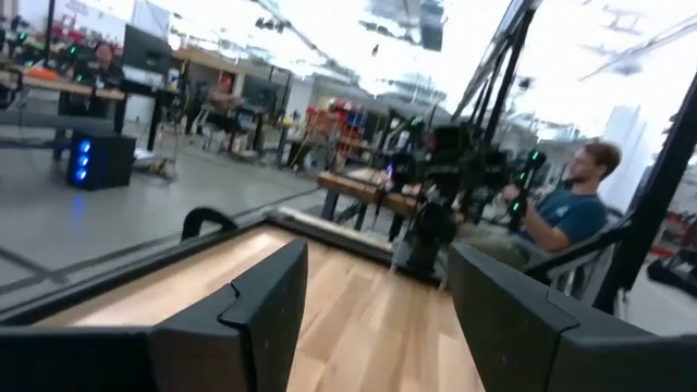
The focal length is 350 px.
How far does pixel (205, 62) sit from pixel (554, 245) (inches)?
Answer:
206.4 inches
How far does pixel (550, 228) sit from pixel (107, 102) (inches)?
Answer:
153.6 inches
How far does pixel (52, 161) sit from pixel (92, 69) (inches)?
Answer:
39.1 inches
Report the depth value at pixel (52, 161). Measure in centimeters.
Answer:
341.9 centimeters
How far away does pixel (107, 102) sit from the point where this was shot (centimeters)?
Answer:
338.1 centimeters
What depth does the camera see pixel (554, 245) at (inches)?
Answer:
73.4 inches
